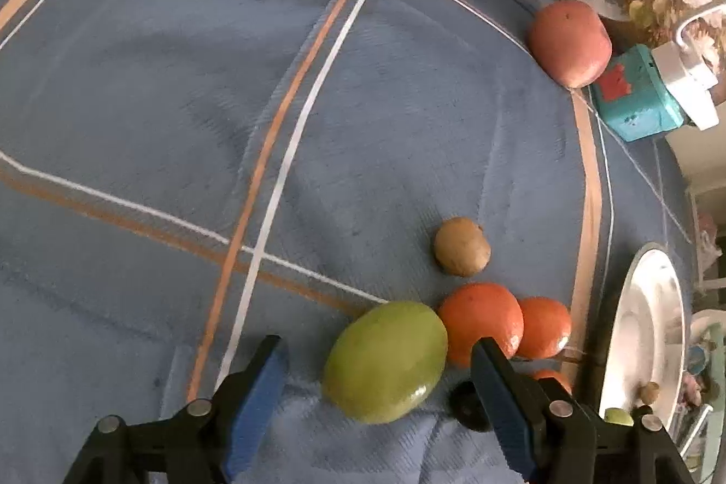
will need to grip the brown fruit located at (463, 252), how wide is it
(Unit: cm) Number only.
2.3
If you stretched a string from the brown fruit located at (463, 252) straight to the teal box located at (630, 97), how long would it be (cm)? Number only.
27.9
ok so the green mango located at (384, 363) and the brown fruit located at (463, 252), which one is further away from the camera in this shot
brown fruit
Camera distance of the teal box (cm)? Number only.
23.6
